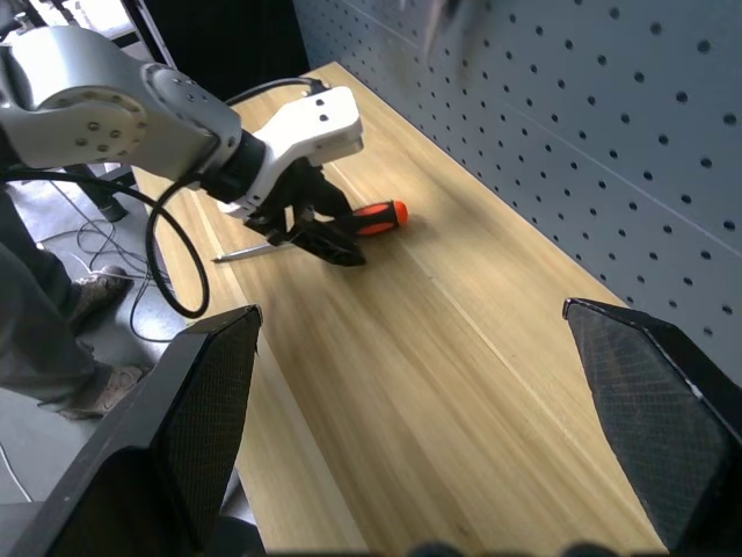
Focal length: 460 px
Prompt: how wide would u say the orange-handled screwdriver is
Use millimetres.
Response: 25

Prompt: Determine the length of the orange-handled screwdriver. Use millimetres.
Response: 60

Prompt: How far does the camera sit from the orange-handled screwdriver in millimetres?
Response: 389

